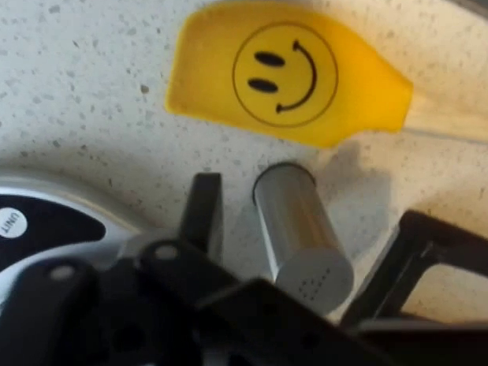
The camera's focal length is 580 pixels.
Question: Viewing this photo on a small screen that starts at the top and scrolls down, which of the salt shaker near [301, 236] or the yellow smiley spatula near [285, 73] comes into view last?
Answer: the salt shaker

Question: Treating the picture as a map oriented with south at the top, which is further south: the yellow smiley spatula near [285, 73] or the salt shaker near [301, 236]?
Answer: the yellow smiley spatula

